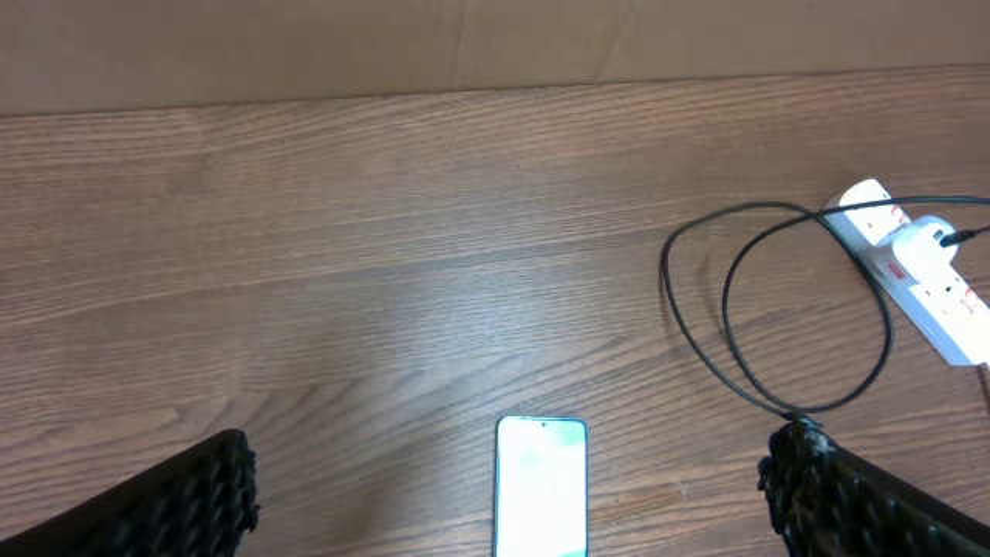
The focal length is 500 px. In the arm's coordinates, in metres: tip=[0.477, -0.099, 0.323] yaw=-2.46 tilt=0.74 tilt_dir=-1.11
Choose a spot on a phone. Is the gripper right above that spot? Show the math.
Phone: pixel (542, 454)
Where the gripper would land: (417, 423)
Error right in the picture ≈ 0.102 m
Error up in the picture ≈ -0.025 m
Picture right, in the arm's axes = (cos(yaw), sin(yaw)) = (cos(-2.46), sin(-2.46)) = (-0.777, -0.630)
Picture up, in the arm's axes = (-sin(yaw), cos(yaw)) = (0.630, -0.777)
Move = error right × picture right + error up × picture up = 0.102 × (-0.777, -0.630) + (-0.025) × (0.630, -0.777) = (-0.095, -0.045) m
Target = tip + move = (0.477, -0.099) + (-0.095, -0.045) = (0.382, -0.144) m
Distance to move = √((-0.095)² + (-0.045)²) = 0.105 m
Lined up (within 0.02 m)? 0.105 ≥ 0.02, so no
